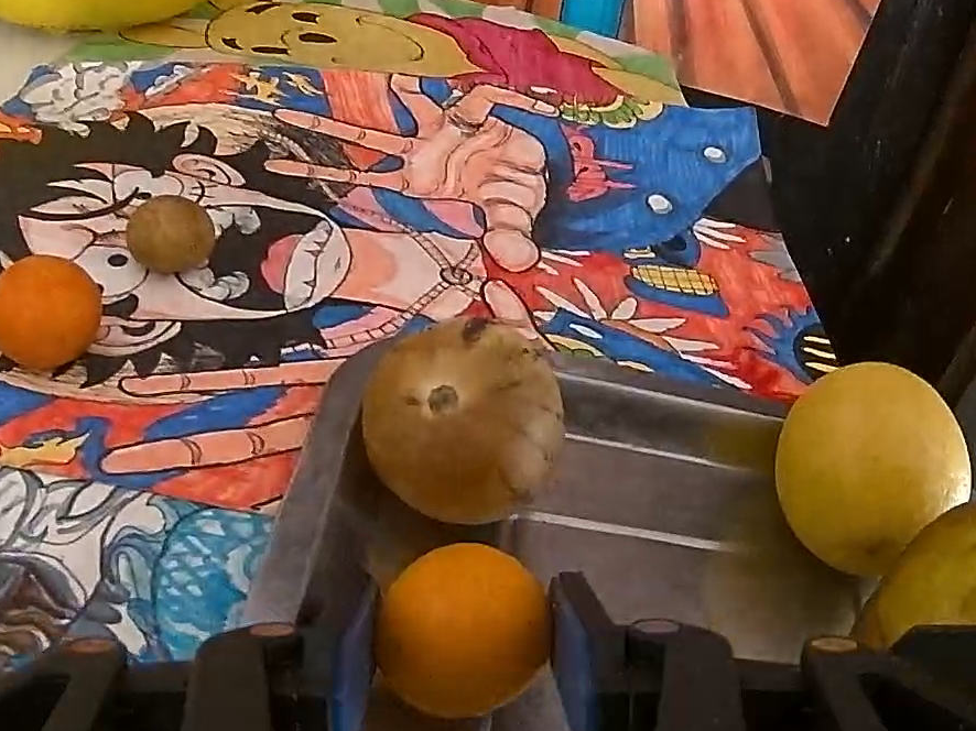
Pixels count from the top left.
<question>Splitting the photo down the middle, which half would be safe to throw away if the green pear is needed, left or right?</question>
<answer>left</answer>
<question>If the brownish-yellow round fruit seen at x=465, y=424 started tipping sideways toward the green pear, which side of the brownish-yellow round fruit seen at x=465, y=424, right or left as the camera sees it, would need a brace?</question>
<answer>right</answer>
